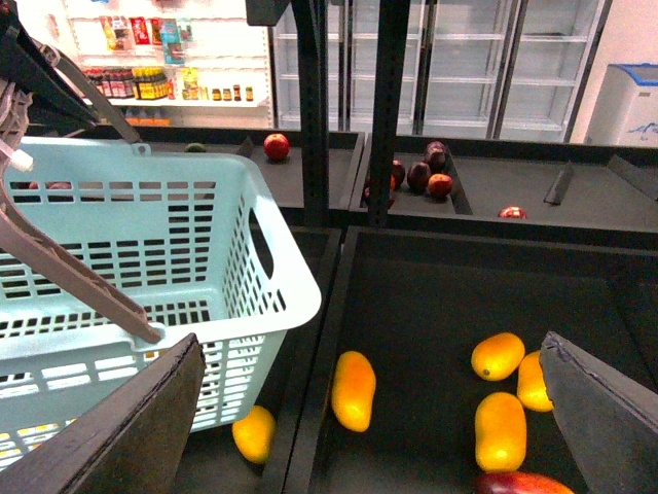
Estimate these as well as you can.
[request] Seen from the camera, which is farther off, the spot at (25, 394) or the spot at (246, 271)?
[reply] the spot at (246, 271)
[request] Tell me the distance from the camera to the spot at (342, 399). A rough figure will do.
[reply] 53 cm
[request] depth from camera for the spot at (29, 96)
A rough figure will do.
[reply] 27 cm
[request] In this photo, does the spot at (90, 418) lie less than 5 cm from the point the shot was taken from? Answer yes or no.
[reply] no
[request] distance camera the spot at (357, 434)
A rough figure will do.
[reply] 54 cm
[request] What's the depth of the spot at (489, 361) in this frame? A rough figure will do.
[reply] 61 cm
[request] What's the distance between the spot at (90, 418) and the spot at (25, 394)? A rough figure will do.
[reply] 23 cm
